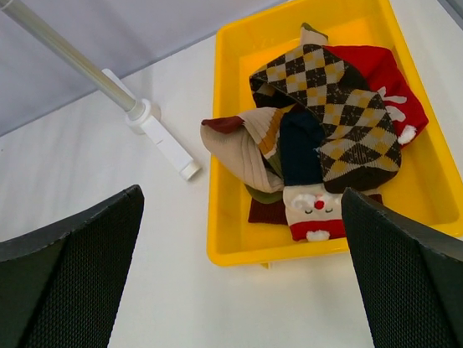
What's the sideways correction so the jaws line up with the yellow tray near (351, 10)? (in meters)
0.155 m right
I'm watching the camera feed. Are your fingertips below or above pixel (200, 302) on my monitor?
above
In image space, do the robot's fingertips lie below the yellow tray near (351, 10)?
yes
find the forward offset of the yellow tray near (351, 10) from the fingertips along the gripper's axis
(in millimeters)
394 mm
